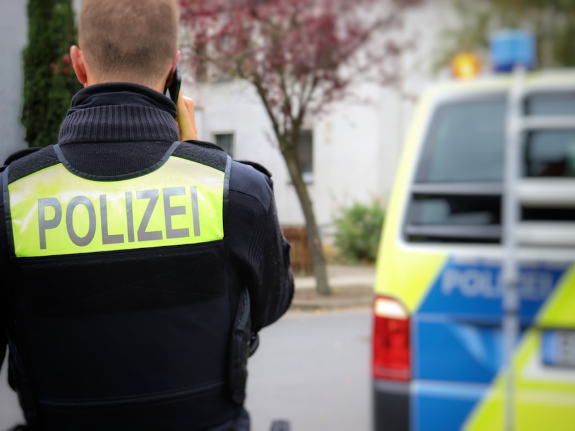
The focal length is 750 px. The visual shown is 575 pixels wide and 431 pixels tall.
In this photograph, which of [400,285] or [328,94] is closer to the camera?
[400,285]

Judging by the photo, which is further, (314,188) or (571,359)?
(314,188)

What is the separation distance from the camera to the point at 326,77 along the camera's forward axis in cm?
1256

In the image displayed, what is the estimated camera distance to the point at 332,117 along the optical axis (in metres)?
19.3

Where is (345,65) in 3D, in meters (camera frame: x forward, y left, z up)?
(13.08, -1.01, 2.61)

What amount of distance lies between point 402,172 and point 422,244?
0.97 ft

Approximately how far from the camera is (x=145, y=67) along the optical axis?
1603 mm

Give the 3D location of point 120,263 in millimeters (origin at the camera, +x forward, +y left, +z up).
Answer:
(1489, 329, -96)

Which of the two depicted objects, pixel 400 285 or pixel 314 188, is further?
pixel 314 188

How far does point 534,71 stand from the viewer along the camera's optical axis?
8.60 ft

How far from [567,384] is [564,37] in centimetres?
222

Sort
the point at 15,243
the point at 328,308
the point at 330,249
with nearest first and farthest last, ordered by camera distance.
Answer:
the point at 15,243, the point at 328,308, the point at 330,249

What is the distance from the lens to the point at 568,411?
231 centimetres

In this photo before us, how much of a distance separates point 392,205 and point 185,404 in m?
1.41

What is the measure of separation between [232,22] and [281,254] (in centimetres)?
1108

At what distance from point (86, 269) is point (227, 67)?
8770 millimetres

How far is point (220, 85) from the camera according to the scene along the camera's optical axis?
843cm

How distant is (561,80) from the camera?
2.44 m

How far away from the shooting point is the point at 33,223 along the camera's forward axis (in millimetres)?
1475

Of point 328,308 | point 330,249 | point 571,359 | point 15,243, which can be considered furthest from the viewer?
point 330,249

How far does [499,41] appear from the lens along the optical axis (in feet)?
8.19

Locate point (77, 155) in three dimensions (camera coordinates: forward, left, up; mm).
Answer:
(1520, 421, 121)

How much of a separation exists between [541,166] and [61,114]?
1600mm
